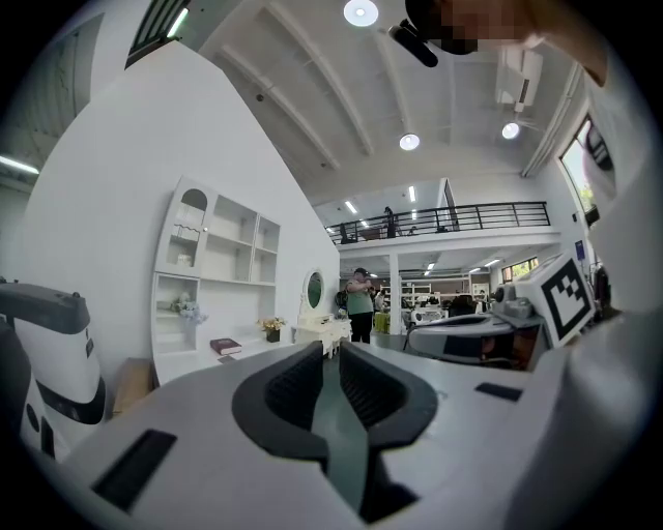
Operator: what depth is pixel column 404, row 257 at
Roughly is fine. Don't use digits.
Robot: Sixteen feet.
Operator: Which is closest to the camera between pixel column 332, row 159 and pixel column 311, row 134?
Robot: Pixel column 311, row 134.
Operator: If I'm looking through this camera, how far away is pixel column 198, row 277? Roughly is fine. Don't use digits.
Robot: Three feet.
Operator: Now find how far pixel column 201, row 285 is from pixel column 368, row 130. Roughly is fine. Don't use digits.
Robot: Twenty feet.
Operator: Distance, pixel column 198, row 277 to pixel column 311, row 134? Roughly is fine. Don't use digits.
Robot: Seventeen feet.
Operator: Range to pixel column 271, row 195? Roughly is fine. Don't use digits.
Robot: Six feet.
Operator: What distance separates pixel column 201, row 285 from the camera? Roughly is fine. Don't use digits.
Robot: Three feet.
Operator: What's the range from the camera to pixel column 368, row 130? Roughly is fine. Don't use digits.
Robot: Thirteen feet.
